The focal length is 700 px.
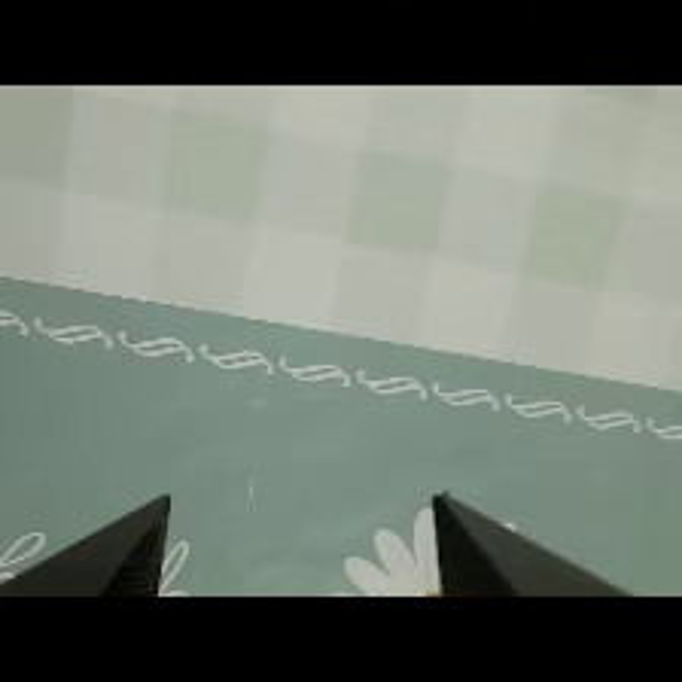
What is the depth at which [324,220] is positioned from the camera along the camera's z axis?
0.302 m

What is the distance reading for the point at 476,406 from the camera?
0.323 metres

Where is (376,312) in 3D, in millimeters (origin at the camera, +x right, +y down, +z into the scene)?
(36, -30, 312)

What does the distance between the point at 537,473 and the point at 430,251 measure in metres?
0.118

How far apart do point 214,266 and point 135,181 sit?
0.157 ft

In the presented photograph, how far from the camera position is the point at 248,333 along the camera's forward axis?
0.308 m

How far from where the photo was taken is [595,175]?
12.16 inches

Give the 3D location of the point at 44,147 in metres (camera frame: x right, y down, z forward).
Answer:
(-0.103, -0.095, 0.287)

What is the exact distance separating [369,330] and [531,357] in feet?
0.252

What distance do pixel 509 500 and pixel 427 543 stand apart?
1.74 inches

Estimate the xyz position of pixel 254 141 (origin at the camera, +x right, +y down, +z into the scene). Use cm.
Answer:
(-1.8, -10.0, 29.3)

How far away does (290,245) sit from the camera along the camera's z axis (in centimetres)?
30.3

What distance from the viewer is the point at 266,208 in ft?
0.981

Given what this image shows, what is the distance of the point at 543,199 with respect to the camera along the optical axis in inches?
12.16

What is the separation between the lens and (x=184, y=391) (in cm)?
31.1

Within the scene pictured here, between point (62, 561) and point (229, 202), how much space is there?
190 mm

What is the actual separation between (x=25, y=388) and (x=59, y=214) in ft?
0.250

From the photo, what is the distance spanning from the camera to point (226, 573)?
1.069ft
